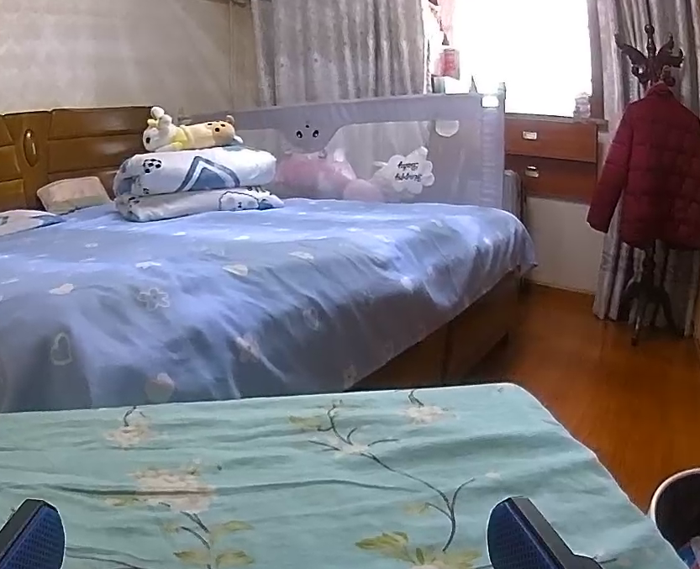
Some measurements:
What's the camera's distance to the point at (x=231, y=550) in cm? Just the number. 29
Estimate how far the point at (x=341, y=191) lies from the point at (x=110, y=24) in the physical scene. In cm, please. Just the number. 164
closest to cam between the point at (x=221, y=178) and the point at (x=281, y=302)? point at (x=281, y=302)
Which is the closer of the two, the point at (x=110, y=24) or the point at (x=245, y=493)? point at (x=245, y=493)
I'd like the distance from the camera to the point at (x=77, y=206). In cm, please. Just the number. 221
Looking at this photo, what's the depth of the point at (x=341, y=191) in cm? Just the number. 238
